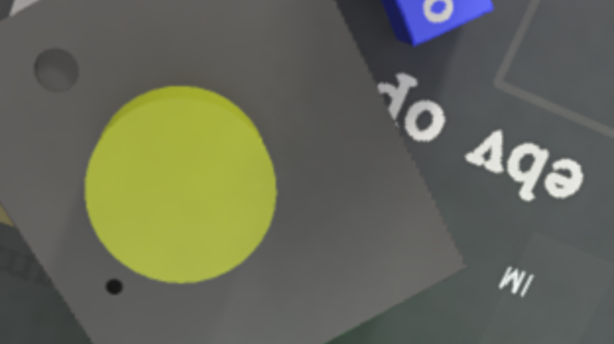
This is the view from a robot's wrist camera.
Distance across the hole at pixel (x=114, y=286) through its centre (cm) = 0.5
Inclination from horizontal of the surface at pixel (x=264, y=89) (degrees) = 0
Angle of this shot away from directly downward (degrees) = 14
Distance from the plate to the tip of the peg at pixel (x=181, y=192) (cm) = 2.2
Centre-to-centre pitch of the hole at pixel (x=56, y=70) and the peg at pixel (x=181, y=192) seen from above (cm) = 4.2
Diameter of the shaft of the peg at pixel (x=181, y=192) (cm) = 4.7
